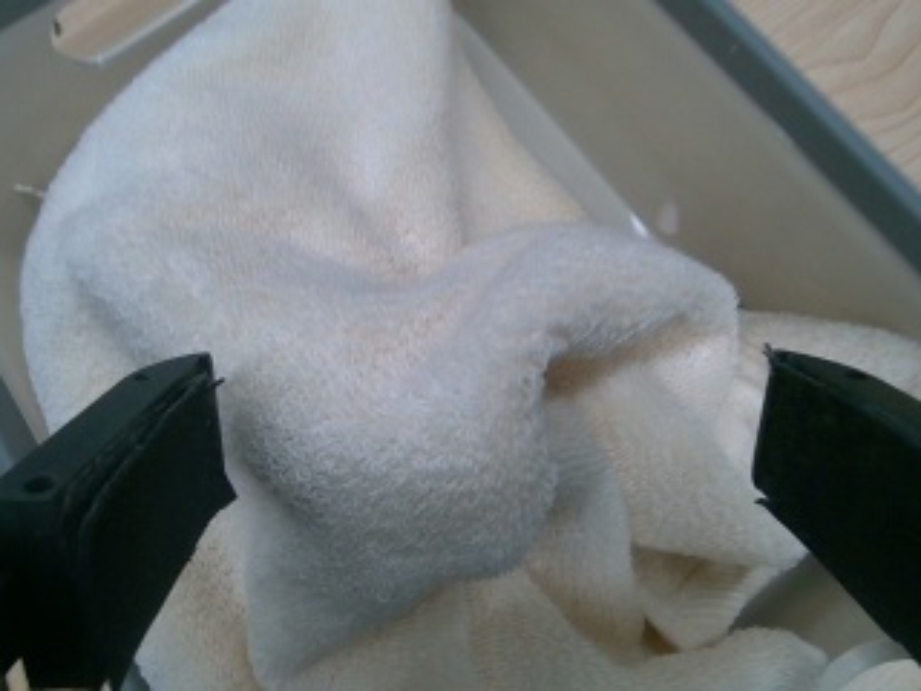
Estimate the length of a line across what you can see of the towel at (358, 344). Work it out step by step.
True size: about 20.2 cm
Edge pixels: (27, 344), (910, 344)
Apparent size = 910 - 27 = 883 px
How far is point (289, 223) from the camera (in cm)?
13.7
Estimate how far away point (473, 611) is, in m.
0.128
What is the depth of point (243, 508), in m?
0.114
